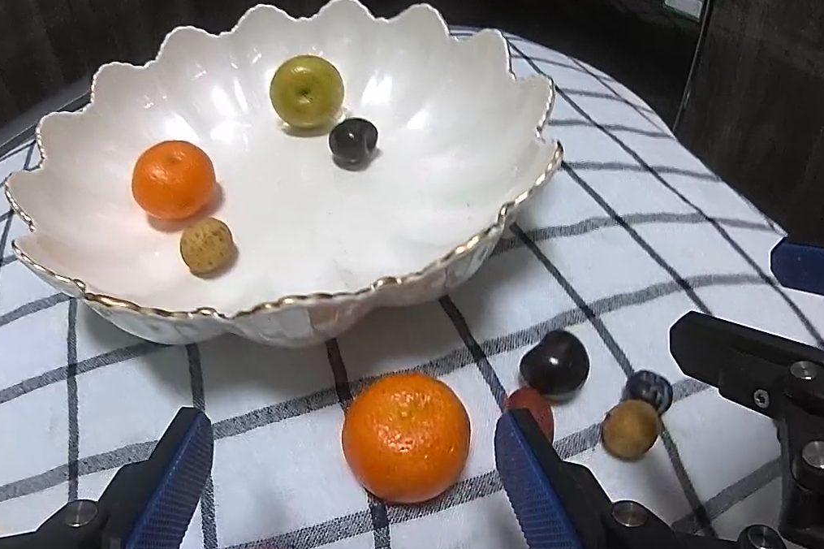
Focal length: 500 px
If the camera can't move and both are equally far away, which of the dark round fruit @ column 554, row 369 or the green fruit @ column 307, row 91 would need a more wide-angle setting to fill the picture?
The green fruit.
If this image had been mistakenly mirrored left-to-right, on which side of the dark round fruit @ column 554, row 369 would the small brown fruit @ column 207, row 248 appear, right or left?
Right.
Does moving the dark round fruit @ column 554, row 369 a short way to the right in the image take it farther from the green fruit @ column 307, row 91?
Yes.
If a printer prints this photo starting from its bottom edge, which of the small brown fruit @ column 207, row 248 or the dark round fruit @ column 554, row 369 gets printed first?
The dark round fruit.
Would the green fruit @ column 307, row 91 overhang the gripper more than the small brown fruit @ column 207, row 248 does?
Yes.
